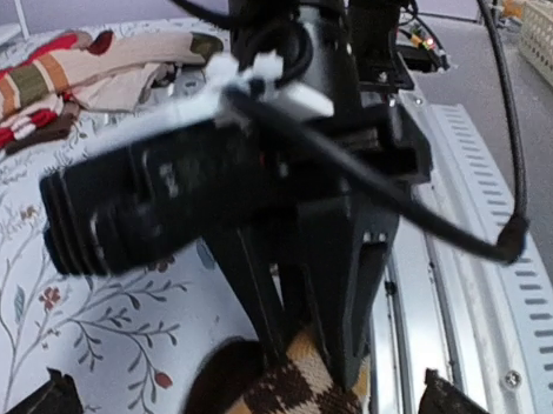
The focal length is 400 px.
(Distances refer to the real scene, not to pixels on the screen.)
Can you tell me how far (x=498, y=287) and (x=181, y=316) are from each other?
18.8cm

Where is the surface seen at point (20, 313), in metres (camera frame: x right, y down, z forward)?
(-0.152, 0.065, 0.201)

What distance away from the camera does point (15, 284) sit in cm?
21.6

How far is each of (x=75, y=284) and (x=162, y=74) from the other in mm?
258

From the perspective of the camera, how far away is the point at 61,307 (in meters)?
0.207

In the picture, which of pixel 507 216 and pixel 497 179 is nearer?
pixel 507 216

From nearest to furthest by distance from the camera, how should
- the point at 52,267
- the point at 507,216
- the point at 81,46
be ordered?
the point at 52,267 → the point at 507,216 → the point at 81,46

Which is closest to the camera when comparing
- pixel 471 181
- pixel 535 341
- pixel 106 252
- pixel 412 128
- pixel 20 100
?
pixel 106 252

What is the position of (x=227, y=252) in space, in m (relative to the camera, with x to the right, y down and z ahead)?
(-0.019, 0.017, 0.151)

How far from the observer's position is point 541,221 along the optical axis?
0.258 metres

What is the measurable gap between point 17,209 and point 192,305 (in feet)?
0.557

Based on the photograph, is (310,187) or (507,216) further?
(507,216)

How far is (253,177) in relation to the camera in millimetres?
100

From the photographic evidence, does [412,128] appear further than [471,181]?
No

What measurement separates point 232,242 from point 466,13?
0.675m

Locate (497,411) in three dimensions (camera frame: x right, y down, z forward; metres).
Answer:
(0.112, 0.101, 0.163)

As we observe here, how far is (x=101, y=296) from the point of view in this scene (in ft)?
0.703

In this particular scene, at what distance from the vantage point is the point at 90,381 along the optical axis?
17.6 cm

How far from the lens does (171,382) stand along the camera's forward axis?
0.590 feet

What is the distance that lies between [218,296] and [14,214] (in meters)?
0.178

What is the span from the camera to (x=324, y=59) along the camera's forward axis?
0.491 ft

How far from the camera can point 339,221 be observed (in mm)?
128

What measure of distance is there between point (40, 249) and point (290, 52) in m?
0.208
